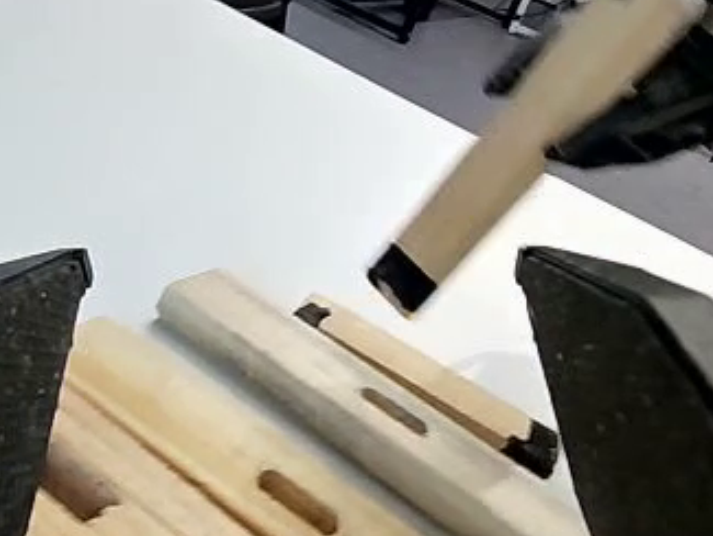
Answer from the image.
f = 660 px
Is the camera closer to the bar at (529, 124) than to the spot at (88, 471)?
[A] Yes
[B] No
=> [B]
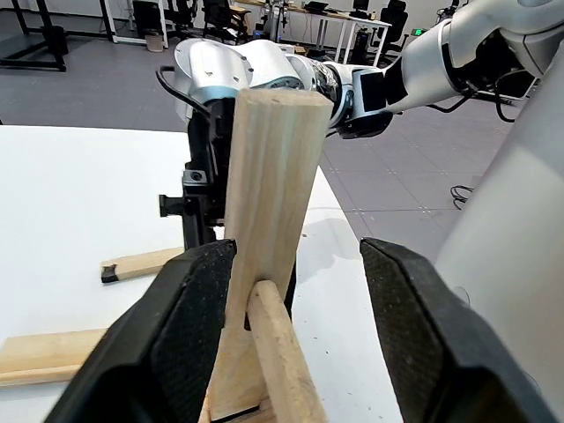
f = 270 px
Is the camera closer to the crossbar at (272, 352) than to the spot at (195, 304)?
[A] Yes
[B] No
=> [B]
